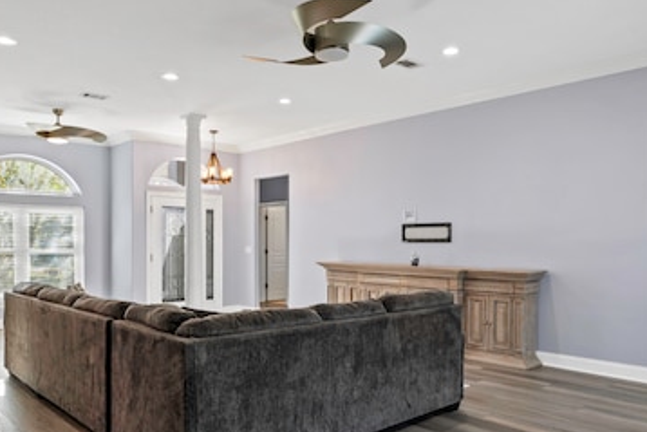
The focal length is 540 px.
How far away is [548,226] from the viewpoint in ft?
17.9

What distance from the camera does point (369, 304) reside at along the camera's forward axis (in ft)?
11.5

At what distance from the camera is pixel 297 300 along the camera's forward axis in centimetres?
840

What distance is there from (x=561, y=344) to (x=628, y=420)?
1.57 meters

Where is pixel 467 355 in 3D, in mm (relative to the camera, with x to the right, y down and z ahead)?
(1537, 1496, 5636)

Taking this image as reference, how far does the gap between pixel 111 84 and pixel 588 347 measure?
5.52 meters

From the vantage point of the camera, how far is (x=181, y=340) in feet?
8.50

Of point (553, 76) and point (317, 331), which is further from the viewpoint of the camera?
point (553, 76)

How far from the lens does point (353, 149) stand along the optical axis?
24.9 ft

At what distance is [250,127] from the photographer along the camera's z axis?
26.0ft

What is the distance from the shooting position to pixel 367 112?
7101mm

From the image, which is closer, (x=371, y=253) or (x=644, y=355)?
(x=644, y=355)

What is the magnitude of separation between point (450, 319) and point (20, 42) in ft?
13.6

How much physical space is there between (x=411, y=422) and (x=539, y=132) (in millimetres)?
3388

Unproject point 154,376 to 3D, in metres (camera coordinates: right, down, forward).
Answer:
(-0.88, 0.84, 2.75)

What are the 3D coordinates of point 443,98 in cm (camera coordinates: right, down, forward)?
(140, -135, 636)

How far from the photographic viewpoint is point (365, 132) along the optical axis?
7.42 metres

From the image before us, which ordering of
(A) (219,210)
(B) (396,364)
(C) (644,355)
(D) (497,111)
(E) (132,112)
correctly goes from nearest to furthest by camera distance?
(B) (396,364) → (C) (644,355) → (D) (497,111) → (E) (132,112) → (A) (219,210)

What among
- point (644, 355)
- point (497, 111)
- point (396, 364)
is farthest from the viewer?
point (497, 111)

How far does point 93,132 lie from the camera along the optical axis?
21.0 feet

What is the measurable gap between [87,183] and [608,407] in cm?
772

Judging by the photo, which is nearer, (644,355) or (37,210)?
(644,355)

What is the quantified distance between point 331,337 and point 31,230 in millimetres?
6626
